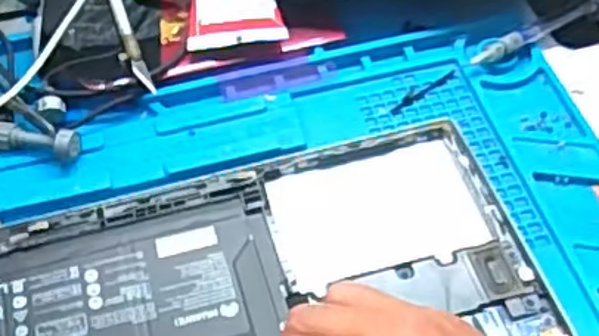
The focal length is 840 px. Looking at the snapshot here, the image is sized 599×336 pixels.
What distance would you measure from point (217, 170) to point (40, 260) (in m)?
0.106

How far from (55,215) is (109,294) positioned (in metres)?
0.060

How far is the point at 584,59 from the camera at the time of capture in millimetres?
520

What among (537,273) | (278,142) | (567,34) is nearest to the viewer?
(537,273)

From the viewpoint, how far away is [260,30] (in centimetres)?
49.0

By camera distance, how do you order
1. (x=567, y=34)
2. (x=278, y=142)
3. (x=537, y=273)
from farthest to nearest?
(x=567, y=34) > (x=278, y=142) > (x=537, y=273)

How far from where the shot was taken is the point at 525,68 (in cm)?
50.7

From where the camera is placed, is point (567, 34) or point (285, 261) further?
point (567, 34)

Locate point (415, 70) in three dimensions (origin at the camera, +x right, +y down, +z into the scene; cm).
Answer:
(6.9, -5.9, 50.8)

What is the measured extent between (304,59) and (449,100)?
3.48 inches

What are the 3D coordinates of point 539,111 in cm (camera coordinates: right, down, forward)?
(13.6, -3.3, 49.0)

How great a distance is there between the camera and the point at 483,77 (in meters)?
0.503

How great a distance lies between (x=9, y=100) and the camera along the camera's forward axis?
472 mm

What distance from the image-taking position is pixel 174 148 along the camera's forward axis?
468 millimetres

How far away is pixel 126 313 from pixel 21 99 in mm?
151

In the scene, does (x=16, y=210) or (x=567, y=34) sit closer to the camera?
(x=16, y=210)

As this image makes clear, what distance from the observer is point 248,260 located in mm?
421

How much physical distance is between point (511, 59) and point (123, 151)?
23.7cm

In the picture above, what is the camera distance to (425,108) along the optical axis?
0.492 meters

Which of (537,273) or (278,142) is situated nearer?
(537,273)

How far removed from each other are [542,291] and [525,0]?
0.218 metres

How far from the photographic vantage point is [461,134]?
18.74 inches

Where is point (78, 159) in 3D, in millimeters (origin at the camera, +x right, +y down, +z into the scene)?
(-124, -5, 461)
